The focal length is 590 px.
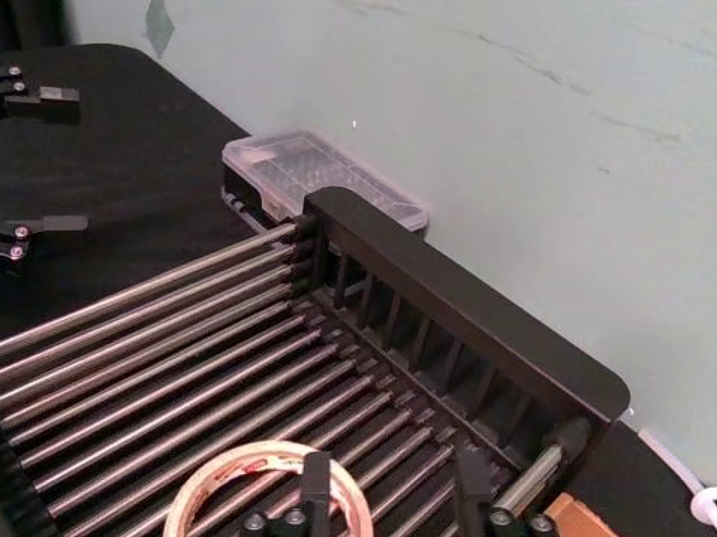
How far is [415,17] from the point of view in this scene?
399mm

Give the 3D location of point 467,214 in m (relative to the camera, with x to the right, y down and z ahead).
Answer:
(0.078, -0.038, 0.419)

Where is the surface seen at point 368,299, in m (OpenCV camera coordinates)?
(0.006, 0.019, 0.356)

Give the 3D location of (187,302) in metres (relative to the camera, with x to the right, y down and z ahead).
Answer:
(-0.096, 0.020, 0.333)

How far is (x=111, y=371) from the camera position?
12.43 inches

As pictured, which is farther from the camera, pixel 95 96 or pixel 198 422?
pixel 95 96

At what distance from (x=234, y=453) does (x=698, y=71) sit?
0.289m

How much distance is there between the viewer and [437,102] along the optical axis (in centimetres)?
40.8

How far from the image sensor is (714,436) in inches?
12.73

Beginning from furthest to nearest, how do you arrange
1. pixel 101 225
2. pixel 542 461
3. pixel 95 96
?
pixel 95 96 → pixel 101 225 → pixel 542 461

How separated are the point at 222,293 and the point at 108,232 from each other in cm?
15.7

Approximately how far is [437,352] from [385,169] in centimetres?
18.6

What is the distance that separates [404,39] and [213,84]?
0.298 metres

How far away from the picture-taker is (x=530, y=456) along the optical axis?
0.306 m

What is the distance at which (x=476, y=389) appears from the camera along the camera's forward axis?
321mm

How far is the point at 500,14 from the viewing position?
1.142 feet

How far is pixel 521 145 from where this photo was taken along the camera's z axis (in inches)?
14.40

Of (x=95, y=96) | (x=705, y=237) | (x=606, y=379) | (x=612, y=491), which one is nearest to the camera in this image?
(x=606, y=379)

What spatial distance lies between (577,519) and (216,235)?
32.5cm

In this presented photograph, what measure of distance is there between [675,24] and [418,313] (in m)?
0.195

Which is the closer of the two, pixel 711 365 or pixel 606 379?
pixel 606 379

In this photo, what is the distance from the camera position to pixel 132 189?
1.653ft
